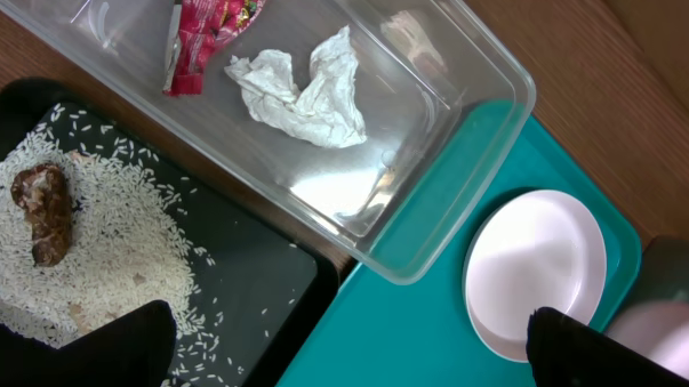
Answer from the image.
Can you tell how far the spot at pixel x=359, y=24 is from the camera? Round it.
33 cm
camera to the spot at pixel x=463, y=98 distance pls
Round it.
36 cm
Which one is less deep in the scene, the spot at pixel x=72, y=80 or the spot at pixel x=560, y=307?
the spot at pixel x=72, y=80
Along the viewing direction, how far away is the spot at pixel x=9, y=135? Round it.
27 cm
What distance separates the spot at pixel x=214, y=314 from the camera? Round it.
32 cm
What's the depth to the spot at pixel x=119, y=175? Round it.
29 cm
